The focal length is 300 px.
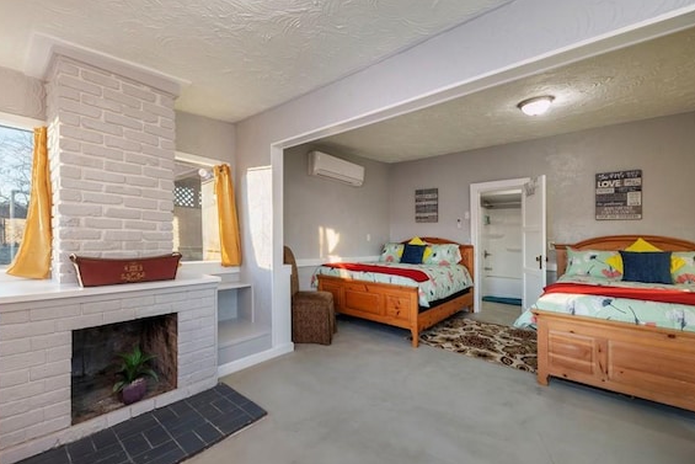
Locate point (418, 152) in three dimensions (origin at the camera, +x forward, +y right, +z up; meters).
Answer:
(4.85, 1.19, 1.31)

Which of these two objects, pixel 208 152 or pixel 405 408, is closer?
pixel 405 408

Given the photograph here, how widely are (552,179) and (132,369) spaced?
5.05 meters

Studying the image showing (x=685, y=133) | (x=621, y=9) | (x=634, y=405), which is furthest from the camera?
(x=685, y=133)

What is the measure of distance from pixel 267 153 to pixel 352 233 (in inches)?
89.0

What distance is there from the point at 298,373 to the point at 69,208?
2.15 m

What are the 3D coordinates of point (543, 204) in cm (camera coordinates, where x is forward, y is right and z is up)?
(342, 234, 32)

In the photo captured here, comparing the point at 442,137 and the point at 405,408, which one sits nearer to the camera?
the point at 405,408

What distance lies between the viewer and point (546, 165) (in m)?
4.02

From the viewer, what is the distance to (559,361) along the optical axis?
2.33 metres

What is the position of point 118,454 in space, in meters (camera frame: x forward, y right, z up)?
(1.72, -1.31, -1.29)

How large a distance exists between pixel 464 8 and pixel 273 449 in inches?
109

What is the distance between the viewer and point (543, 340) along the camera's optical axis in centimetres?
240

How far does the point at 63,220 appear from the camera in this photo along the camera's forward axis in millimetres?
2142

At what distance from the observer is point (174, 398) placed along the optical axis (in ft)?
7.40

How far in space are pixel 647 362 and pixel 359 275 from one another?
277cm

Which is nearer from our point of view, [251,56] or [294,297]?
[251,56]

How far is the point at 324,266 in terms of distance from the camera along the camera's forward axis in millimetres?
4305

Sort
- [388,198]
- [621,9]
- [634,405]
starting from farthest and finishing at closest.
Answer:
[388,198]
[634,405]
[621,9]

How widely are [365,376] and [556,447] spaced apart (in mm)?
1422

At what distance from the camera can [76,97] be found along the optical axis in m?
2.21

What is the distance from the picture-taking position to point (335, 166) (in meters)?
4.43

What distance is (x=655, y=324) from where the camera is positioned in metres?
1.97
